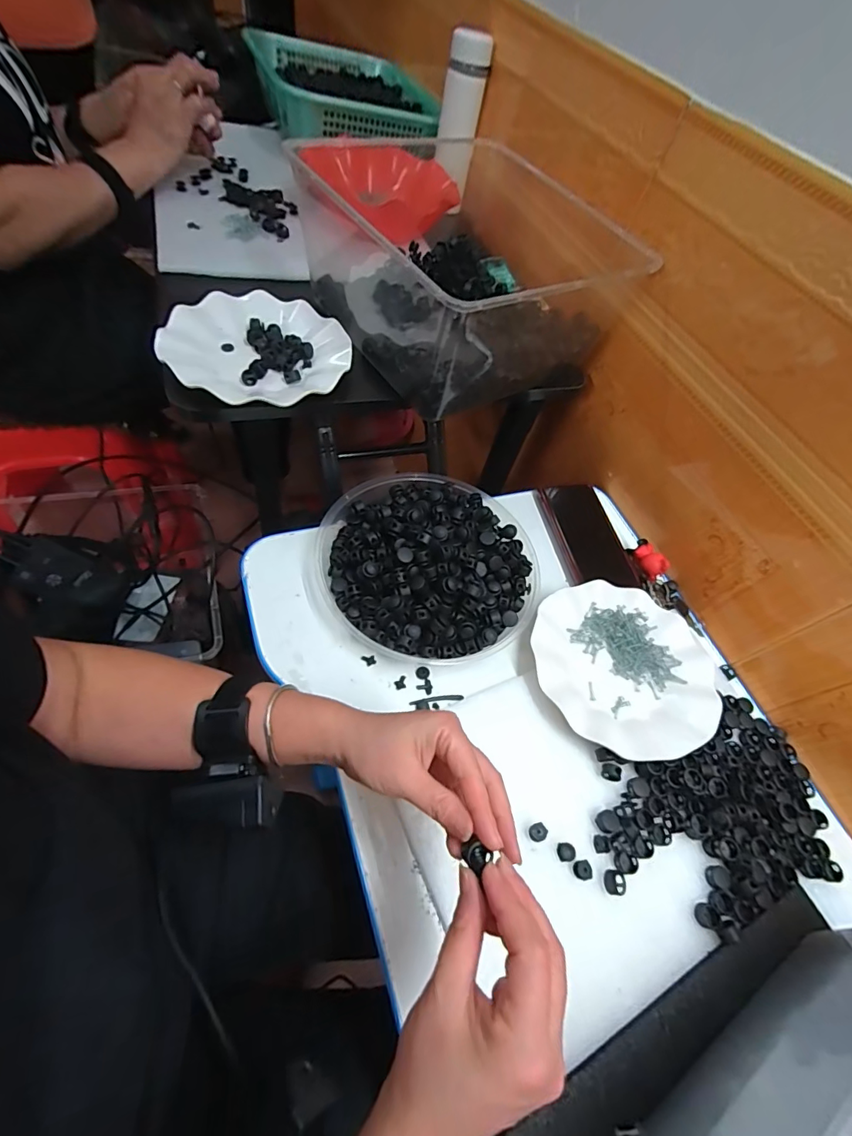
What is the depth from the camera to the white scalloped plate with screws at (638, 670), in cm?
46.4
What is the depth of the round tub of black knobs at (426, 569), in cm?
48.2
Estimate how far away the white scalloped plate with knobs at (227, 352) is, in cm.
49.0
